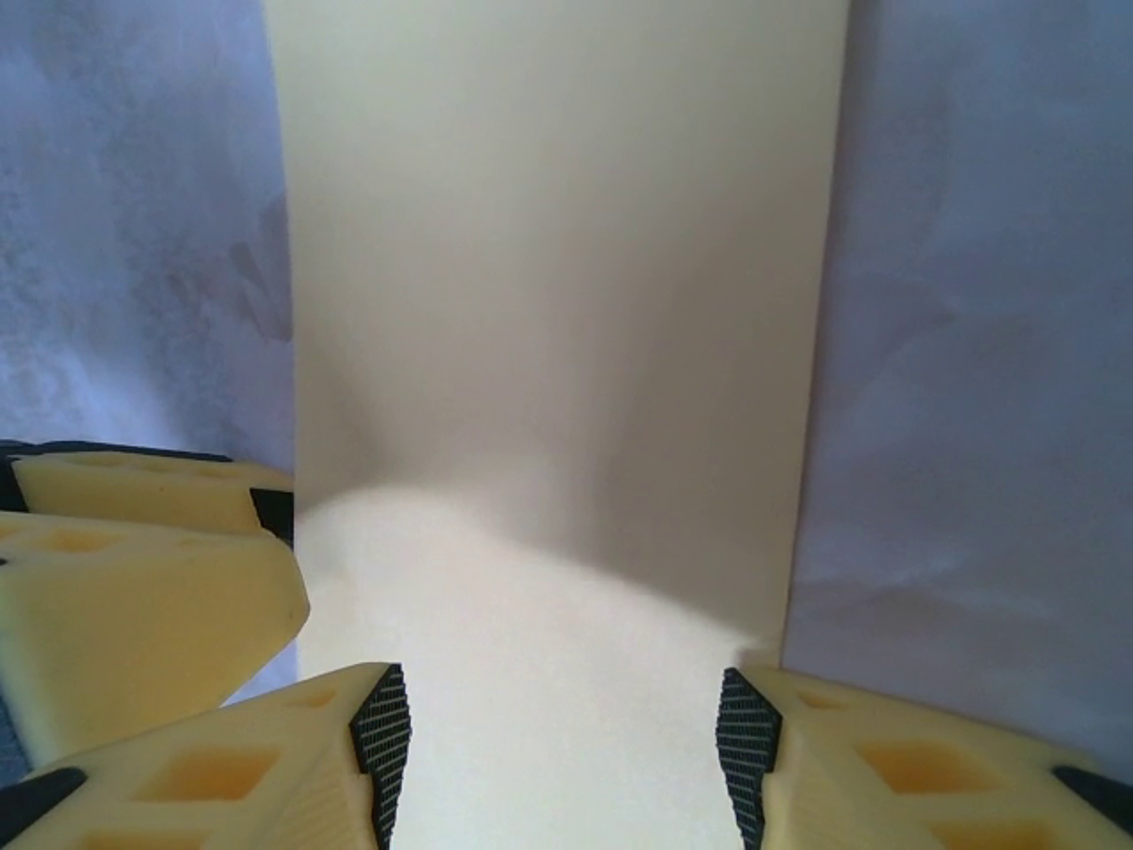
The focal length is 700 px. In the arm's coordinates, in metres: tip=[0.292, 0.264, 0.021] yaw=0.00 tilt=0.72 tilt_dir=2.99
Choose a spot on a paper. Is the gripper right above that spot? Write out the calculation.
Paper: at (558, 319)
Spot straight below the gripper: (630, 648)
Gap right in the picture ≈ -0.013 m
Gap up in the picture ≈ 0.047 m
Picture right, in the arm's axes = (cos(yaw), sin(yaw)) = (cos(0.00), sin(0.00)) = (1.000, 0.000)
Picture up, in the arm's axes = (-sin(yaw), cos(yaw)) = (0.000, 1.000)
Move = gap right × picture right + gap up × picture up = -0.013 × (1.000, 0.000) + 0.047 × (0.000, 1.000) = (-0.013, 0.047) m
Goal = tip + move = (0.292, 0.264) + (-0.013, 0.047) = (0.279, 0.311) m
Length of the move = √((-0.013)² + 0.047²) = 0.049 m
Lined up (within 0.02 m)? 0.049 ≥ 0.02, so no
